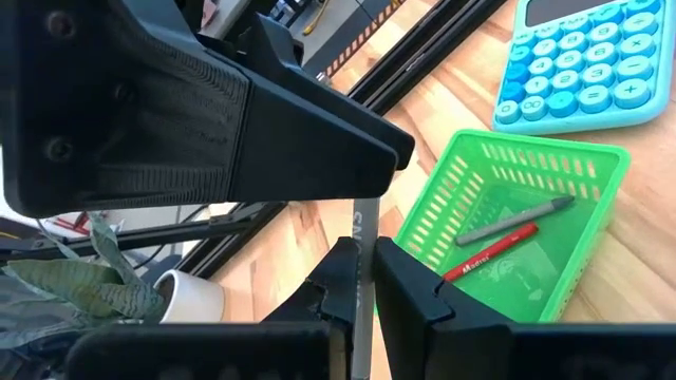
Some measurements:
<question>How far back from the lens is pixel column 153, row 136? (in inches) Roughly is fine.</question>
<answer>About 3 in.</answer>
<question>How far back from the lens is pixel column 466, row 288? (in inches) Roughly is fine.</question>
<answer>About 10 in.</answer>
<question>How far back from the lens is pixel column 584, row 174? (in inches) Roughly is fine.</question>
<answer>About 8 in.</answer>
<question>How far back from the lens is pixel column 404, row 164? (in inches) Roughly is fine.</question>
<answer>About 5 in.</answer>
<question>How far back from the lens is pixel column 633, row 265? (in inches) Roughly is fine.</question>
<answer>About 8 in.</answer>
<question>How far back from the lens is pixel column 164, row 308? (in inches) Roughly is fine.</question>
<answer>About 18 in.</answer>
